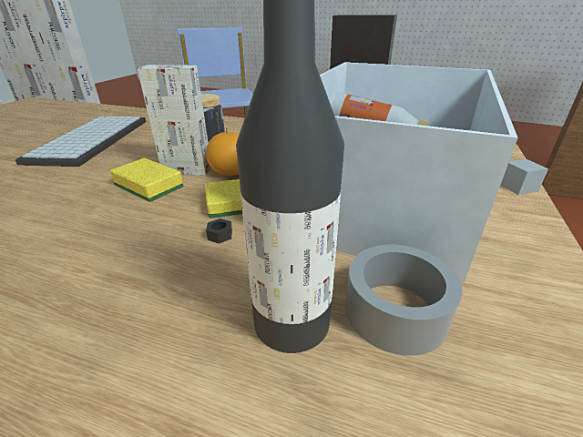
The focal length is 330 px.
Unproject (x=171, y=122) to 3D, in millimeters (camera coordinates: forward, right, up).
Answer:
(573, -206, 165)

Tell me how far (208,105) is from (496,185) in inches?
20.27

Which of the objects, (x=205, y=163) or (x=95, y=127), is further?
(x=95, y=127)

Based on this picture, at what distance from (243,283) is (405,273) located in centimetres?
18.0

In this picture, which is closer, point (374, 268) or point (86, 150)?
point (374, 268)

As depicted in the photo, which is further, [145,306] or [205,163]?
[205,163]

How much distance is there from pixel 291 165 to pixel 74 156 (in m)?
0.637

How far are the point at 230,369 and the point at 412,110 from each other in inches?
22.89

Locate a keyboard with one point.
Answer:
(82, 142)

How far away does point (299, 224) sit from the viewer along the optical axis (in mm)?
227

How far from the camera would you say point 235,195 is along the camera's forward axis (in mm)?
503

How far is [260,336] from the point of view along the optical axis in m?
0.313

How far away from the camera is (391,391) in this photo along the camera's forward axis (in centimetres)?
27.3

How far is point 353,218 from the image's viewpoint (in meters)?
0.393

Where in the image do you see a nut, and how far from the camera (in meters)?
(219, 234), 0.437 meters

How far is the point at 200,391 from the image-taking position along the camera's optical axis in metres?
0.274

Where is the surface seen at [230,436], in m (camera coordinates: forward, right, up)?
(0.245, -0.045, -0.161)

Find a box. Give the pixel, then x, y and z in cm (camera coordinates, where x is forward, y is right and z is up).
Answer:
(176, 116), at (56.6, -19.6, 17.3)

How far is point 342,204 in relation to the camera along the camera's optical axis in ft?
1.279

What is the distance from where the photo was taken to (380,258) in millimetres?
351
